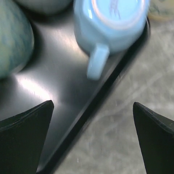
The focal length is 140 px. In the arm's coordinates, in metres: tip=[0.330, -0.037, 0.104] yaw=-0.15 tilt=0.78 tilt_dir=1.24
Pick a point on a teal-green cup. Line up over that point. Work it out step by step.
Teal-green cup: pixel (4, 39)
Going straight down, the gripper lands at: (85, 91)
Offset right in the image ≈ -0.087 m
Offset up in the image ≈ 0.066 m
Image right, in the arm's axes = (cos(yaw), sin(yaw)) = (cos(-0.15), sin(-0.15)) = (0.989, -0.149)
Image up, in the arm's axes = (-sin(yaw), cos(yaw)) = (0.149, 0.989)
Move = offset right × image right + offset up × image up = -0.087 × (0.989, -0.149) + 0.066 × (0.149, 0.989) = (-0.076, 0.078) m
Target = tip + move = (0.330, -0.037) + (-0.076, 0.078) = (0.254, 0.041) m
Distance to move = √((-0.076)² + 0.078²) = 0.109 m
Lined up before the move (within 0.02 m)? 0.109 ≥ 0.02, so no
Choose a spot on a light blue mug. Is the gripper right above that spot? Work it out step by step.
Light blue mug: pixel (109, 22)
Going straight down, the gripper lands at: (85, 91)
Offset right in the image ≈ 0.013 m
Offset up in the image ≈ 0.078 m
Image right, in the arm's axes = (cos(yaw), sin(yaw)) = (cos(-0.15), sin(-0.15)) = (0.989, -0.149)
Image up, in the arm's axes = (-sin(yaw), cos(yaw)) = (0.149, 0.989)
Move = offset right × image right + offset up × image up = 0.013 × (0.989, -0.149) + 0.078 × (0.149, 0.989) = (0.024, 0.075) m
Target = tip + move = (0.330, -0.037) + (0.024, 0.075) = (0.354, 0.038) m
Distance to move = √(0.024² + 0.075²) = 0.079 m
Lined up (within 0.02 m)? 0.079 ≥ 0.02, so no
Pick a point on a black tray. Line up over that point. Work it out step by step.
Black tray: pixel (55, 94)
Going straight down, the gripper lands at: (85, 91)
Offset right in the image ≈ -0.050 m
Offset up in the image ≈ -0.005 m
Image right, in the arm's axes = (cos(yaw), sin(yaw)) = (cos(-0.15), sin(-0.15)) = (0.989, -0.149)
Image up, in the arm's axes = (-sin(yaw), cos(yaw)) = (0.149, 0.989)
Move = offset right × image right + offset up × image up = -0.050 × (0.989, -0.149) + (-0.005) × (0.149, 0.989) = (-0.050, 0.003) m
Target = tip + move = (0.330, -0.037) + (-0.050, 0.003) = (0.280, -0.034) m
Distance to move = √((-0.050)² + 0.003²) = 0.050 m
Lined up before the move (within 0.02 m)? 0.050 ≥ 0.02, so no
